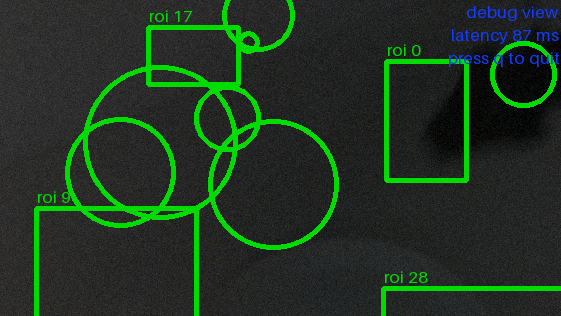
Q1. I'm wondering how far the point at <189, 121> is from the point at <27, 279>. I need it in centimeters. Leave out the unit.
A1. 18.3

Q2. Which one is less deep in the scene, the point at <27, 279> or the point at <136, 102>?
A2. point at <27, 279>

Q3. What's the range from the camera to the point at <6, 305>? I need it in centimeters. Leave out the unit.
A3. 59.2

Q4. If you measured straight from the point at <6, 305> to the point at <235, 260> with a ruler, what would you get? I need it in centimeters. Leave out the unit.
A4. 15.2

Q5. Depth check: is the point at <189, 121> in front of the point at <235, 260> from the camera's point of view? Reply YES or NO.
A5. NO

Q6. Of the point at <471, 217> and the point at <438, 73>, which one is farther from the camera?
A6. point at <438, 73>

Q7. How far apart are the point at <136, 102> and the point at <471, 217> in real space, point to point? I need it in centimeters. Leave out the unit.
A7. 28.4

